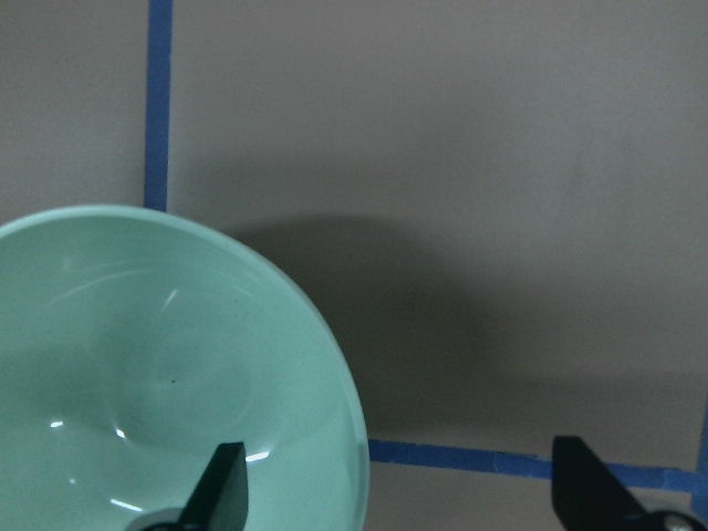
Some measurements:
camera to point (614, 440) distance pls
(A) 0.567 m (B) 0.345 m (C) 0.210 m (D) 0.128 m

C

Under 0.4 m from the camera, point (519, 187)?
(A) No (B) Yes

B

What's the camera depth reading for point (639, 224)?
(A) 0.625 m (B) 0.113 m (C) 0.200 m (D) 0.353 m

C

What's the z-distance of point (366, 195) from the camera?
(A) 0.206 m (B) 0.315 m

A

